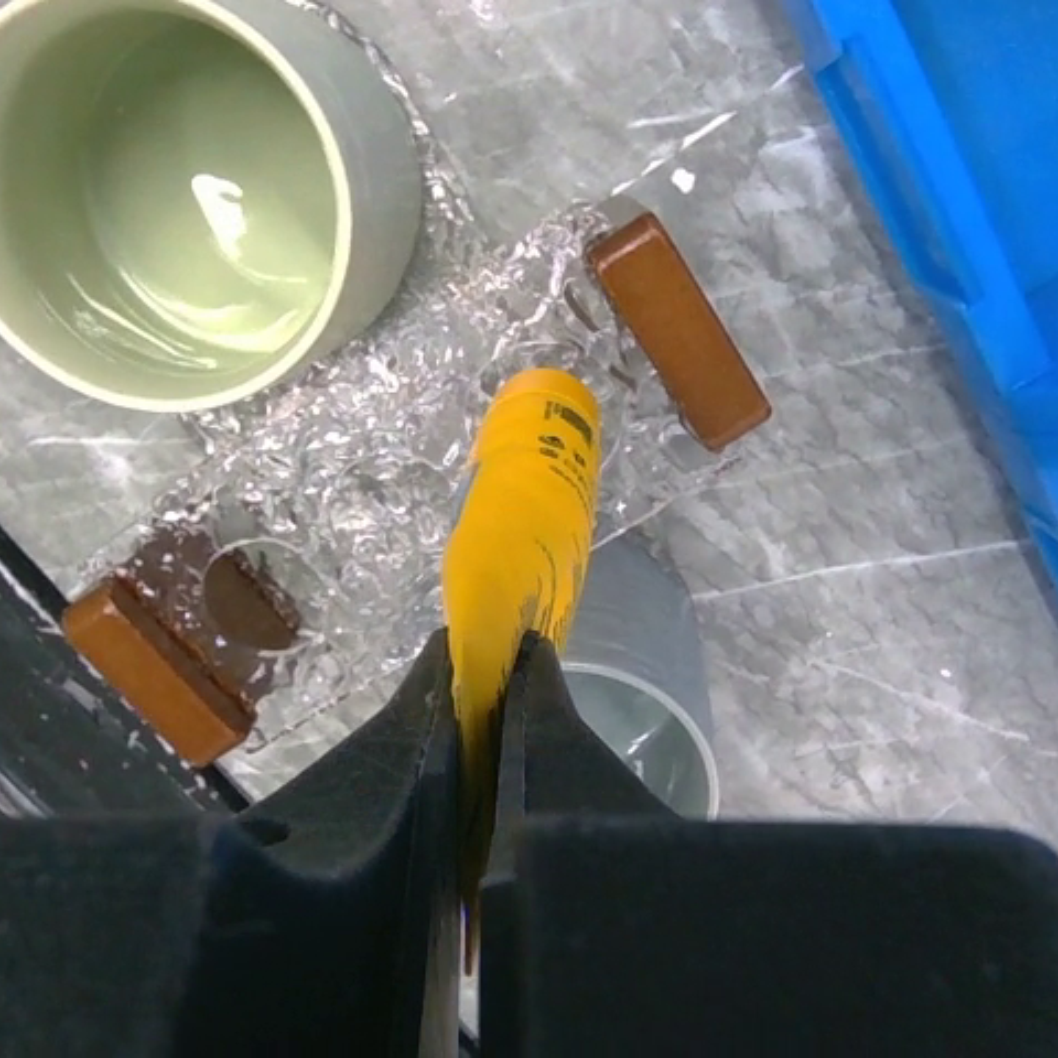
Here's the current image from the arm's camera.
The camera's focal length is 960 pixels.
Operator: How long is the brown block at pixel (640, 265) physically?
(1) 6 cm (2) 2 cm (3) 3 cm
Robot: (1) 6 cm
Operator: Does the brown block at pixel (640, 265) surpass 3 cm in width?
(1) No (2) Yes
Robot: (1) No
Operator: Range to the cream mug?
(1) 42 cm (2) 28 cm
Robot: (2) 28 cm
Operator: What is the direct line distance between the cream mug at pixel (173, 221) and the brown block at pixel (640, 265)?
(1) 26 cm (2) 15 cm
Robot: (2) 15 cm
